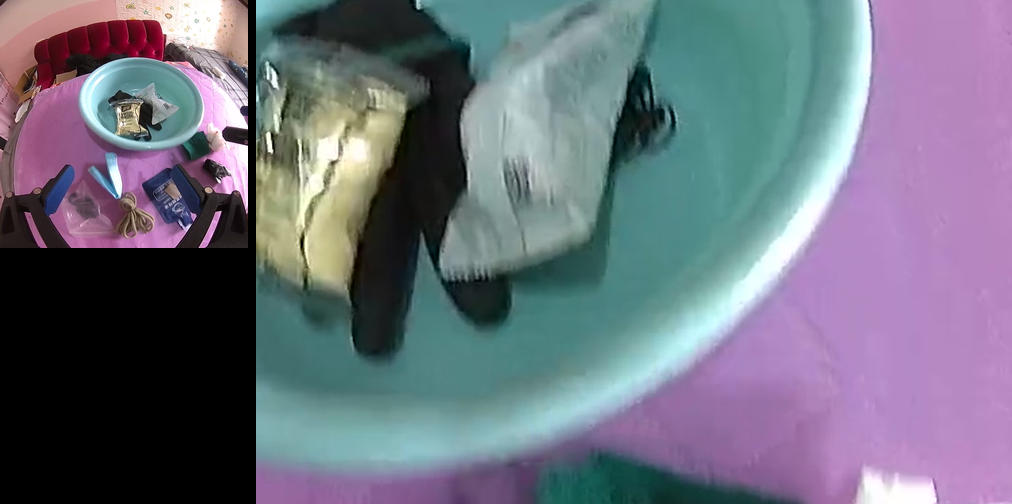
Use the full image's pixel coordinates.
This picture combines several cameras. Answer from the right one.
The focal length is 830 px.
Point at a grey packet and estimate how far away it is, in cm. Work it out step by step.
Location: (549, 123)
Edge pixels: (460, 123), (615, 150)
Size in the image = √((615 − 460)² + (150 − 123)²) = 157 px
Physical size ≈ 5.2 cm
Distance from the camera = focal length × physical size / size in the image = 830 × 5.2 / 157 = 27.5 cm
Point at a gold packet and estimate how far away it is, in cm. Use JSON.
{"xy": [304, 178], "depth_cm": 26.1}
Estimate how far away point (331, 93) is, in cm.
26.3
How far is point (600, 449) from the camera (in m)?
0.268
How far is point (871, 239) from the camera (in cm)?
28.8
